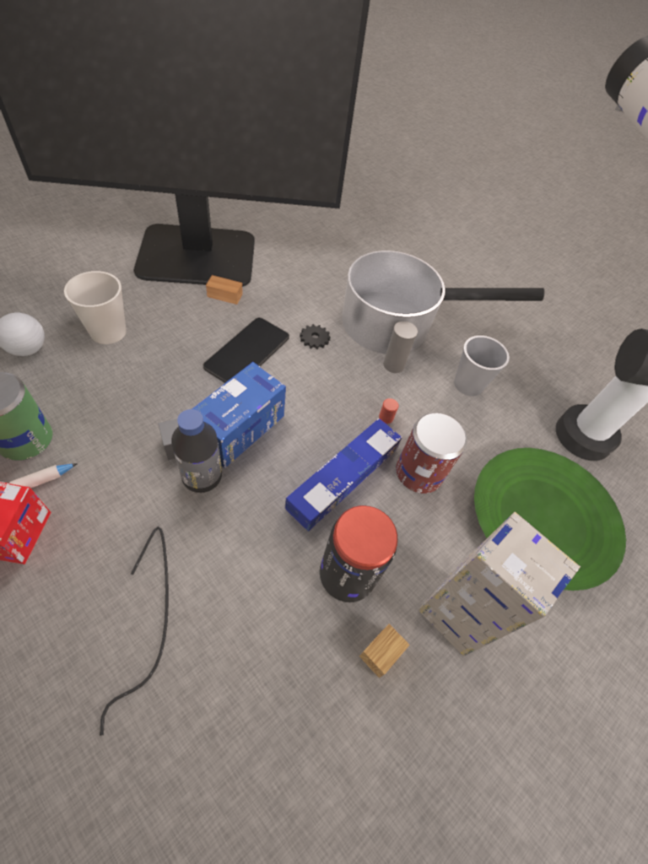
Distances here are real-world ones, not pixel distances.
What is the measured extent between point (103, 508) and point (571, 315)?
3.065ft

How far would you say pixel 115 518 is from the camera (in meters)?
0.650

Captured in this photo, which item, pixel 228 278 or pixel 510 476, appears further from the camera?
pixel 228 278

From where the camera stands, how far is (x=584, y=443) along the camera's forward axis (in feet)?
2.508

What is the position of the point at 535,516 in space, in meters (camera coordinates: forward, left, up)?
(0.716, -0.312, -0.125)

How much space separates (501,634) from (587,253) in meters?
0.975

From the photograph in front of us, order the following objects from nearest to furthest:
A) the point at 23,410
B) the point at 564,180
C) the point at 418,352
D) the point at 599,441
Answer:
the point at 23,410 → the point at 599,441 → the point at 418,352 → the point at 564,180

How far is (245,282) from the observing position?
925 millimetres

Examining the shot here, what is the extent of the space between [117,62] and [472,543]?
84.9cm

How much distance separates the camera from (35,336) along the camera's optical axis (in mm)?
751

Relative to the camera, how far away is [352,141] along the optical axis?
1.293 metres

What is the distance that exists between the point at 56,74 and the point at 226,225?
384 mm

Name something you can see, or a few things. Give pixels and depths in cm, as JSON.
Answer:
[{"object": "box", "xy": [342, 474], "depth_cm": 68.3}, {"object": "ball", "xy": [20, 334], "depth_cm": 73.6}]

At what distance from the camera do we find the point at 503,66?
1.713 m

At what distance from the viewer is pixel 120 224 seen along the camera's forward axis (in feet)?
3.263

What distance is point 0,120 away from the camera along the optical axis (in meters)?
1.162

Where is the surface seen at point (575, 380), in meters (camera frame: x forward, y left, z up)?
(0.887, -0.461, 0.093)

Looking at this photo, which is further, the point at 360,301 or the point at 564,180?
the point at 564,180
